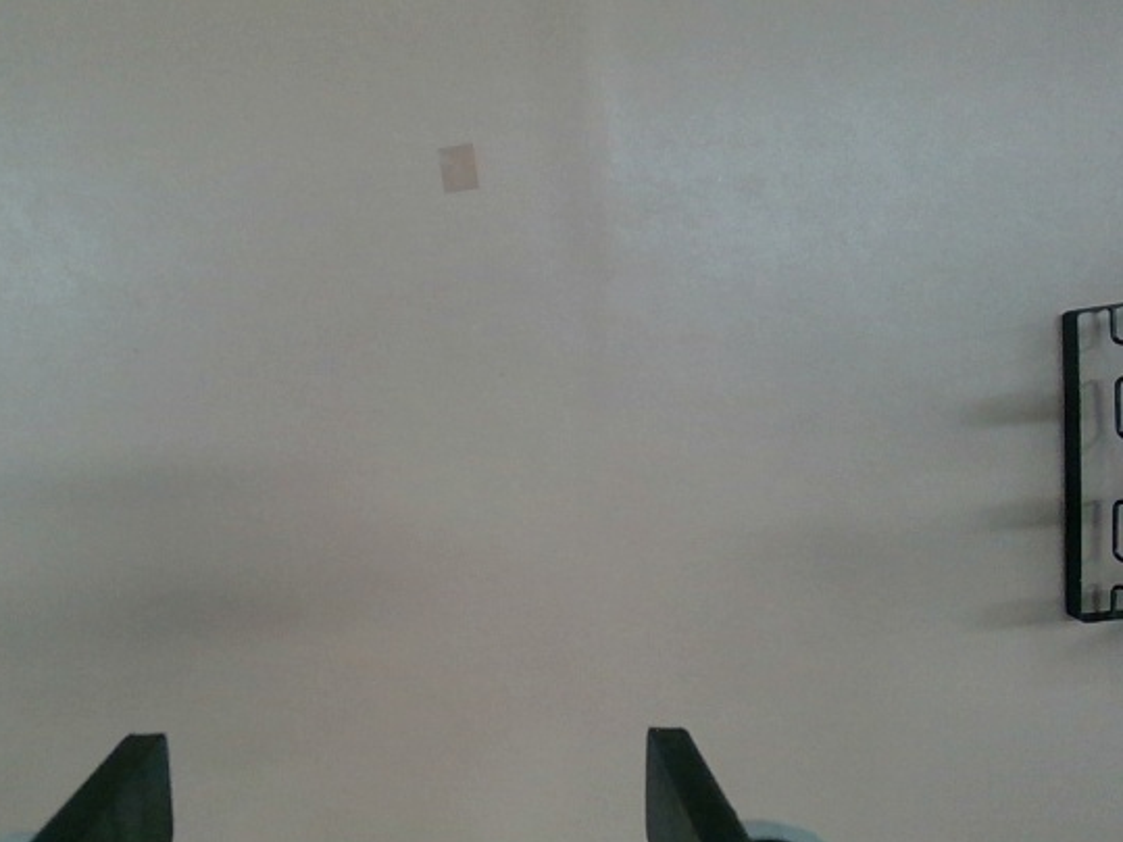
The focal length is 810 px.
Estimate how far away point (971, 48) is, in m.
0.530
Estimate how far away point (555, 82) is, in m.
0.530
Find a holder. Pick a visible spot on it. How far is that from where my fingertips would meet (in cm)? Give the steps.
Where the fingertips would meet: pixel (412, 745), depth ≈ 16.4 cm
Holder: pixel (1092, 463), depth ≈ 57.0 cm
Forward = object depth − fingertip depth = 57.0 − 16.4 = 40.6 cm
Right of the fingertips ≈ 45.9 cm
Down from the fingertips ≈ -4.6 cm
Total distance = √(forward² + right² + down²) = √(40.6² + 45.9² + (-4.6)²) = 61.5 cm
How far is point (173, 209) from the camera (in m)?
0.538
